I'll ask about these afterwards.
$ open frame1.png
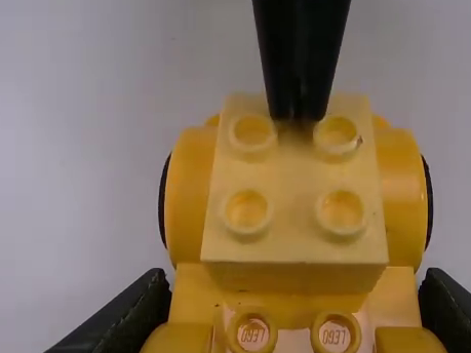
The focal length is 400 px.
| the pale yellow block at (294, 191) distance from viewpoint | 7.5 centimeters |
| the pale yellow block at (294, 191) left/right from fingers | 0.1 centimeters to the right |
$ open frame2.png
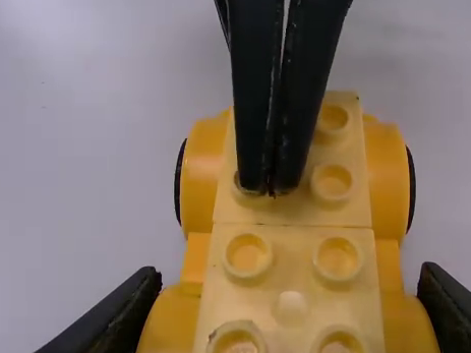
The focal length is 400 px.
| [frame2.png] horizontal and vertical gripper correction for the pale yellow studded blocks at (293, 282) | 0.0 centimeters to the right, 2.4 centimeters up |
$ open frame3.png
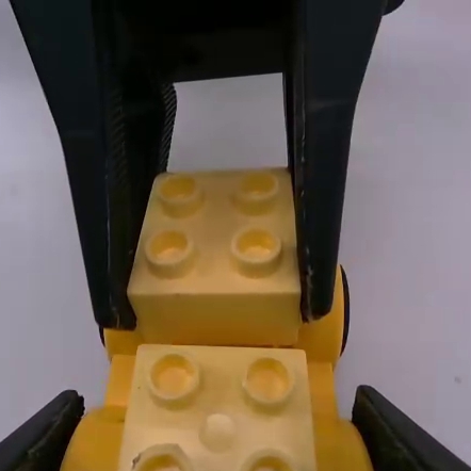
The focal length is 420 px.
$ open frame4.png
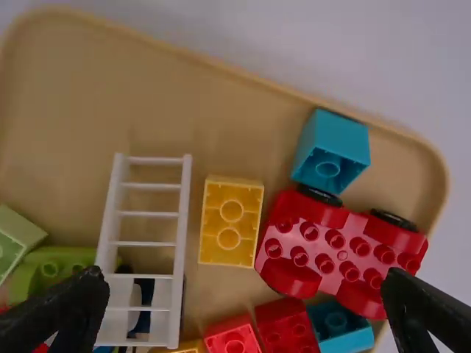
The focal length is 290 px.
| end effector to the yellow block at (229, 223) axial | 6.7 centimeters |
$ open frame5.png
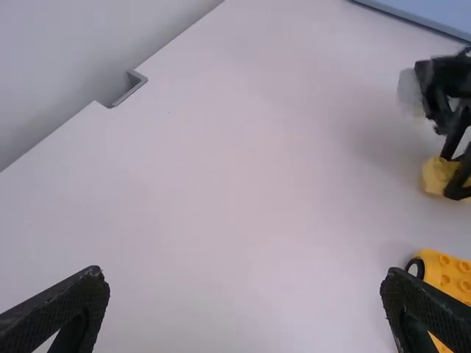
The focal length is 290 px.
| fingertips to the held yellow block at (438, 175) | 27.0 centimeters |
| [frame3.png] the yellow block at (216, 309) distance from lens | 7.4 centimeters |
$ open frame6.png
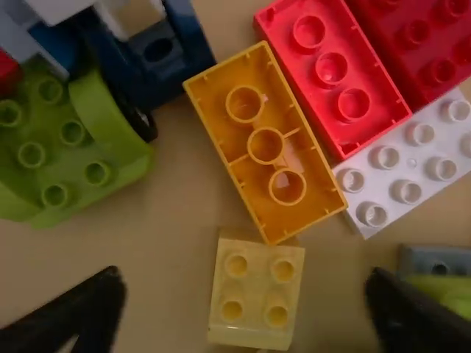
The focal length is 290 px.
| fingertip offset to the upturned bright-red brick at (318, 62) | 2.9 centimeters to the right, 6.5 centimeters up, 5.0 centimeters forward |
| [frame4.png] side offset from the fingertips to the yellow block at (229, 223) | 0.7 centimeters to the left |
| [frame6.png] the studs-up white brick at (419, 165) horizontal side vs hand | right |
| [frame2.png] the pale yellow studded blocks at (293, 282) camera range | 6.5 centimeters |
